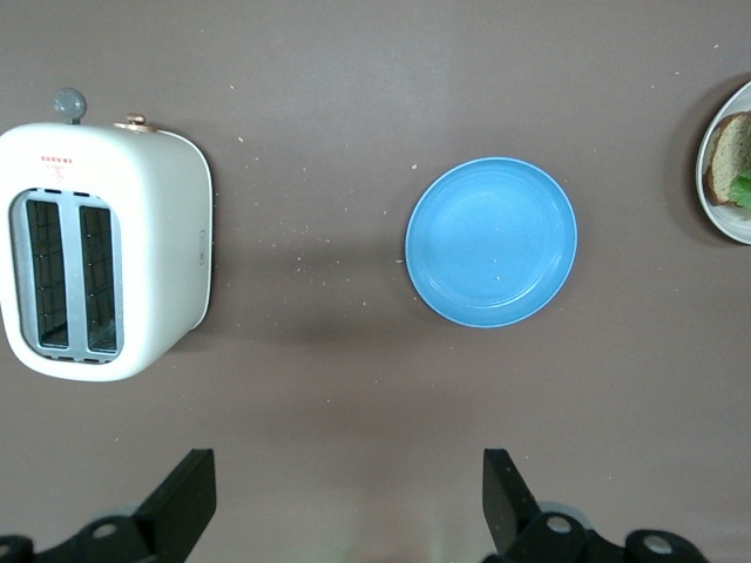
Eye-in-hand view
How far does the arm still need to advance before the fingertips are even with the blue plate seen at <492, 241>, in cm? 38.2 centimetres
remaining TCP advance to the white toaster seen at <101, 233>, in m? 0.249 metres
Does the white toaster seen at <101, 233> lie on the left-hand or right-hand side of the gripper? left
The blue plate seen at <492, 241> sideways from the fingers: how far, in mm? right by 143 millimetres
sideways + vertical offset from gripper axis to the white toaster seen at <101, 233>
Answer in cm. left by 23.9 centimetres; up by 8.8 centimetres
